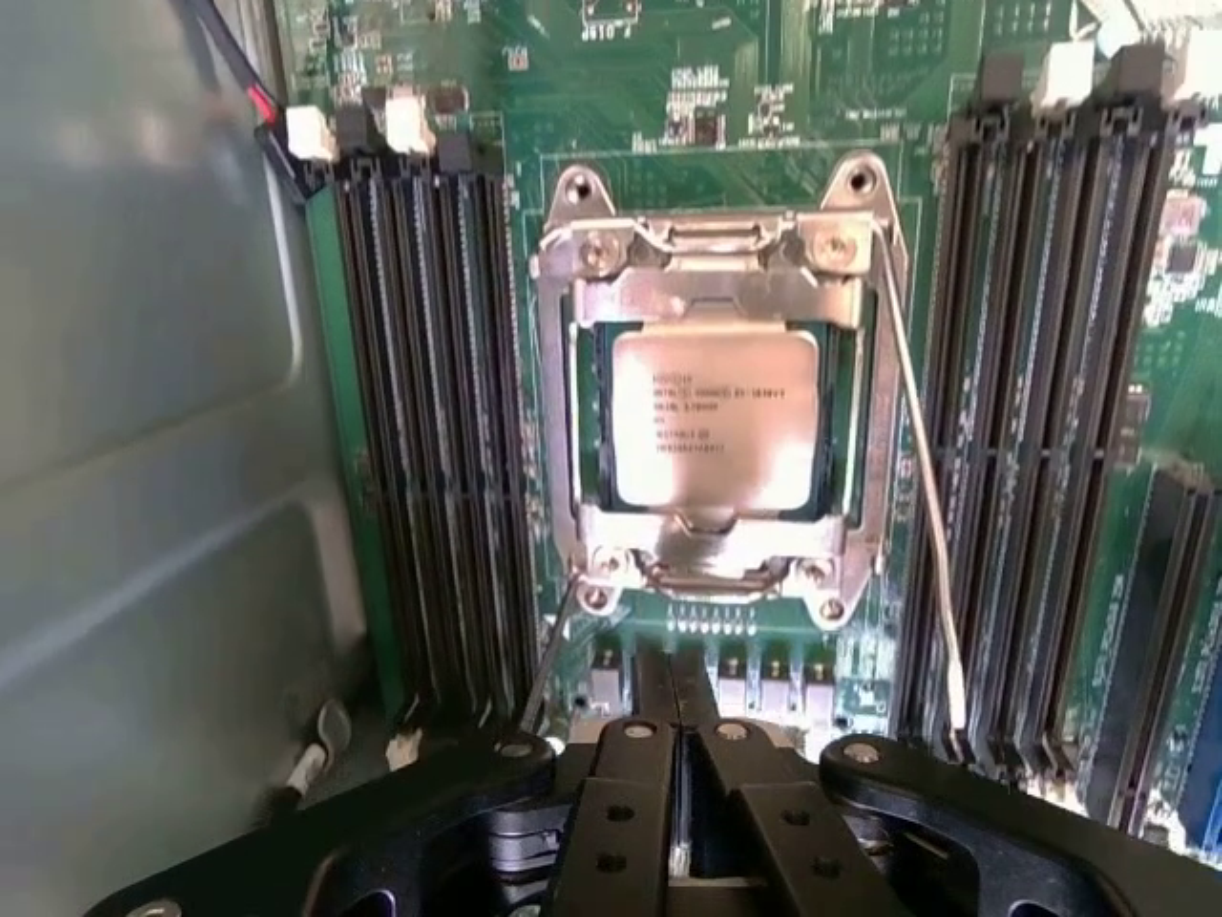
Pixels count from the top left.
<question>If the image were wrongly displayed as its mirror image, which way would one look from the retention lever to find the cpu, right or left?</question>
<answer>right</answer>
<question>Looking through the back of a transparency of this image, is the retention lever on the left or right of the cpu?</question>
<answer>left</answer>
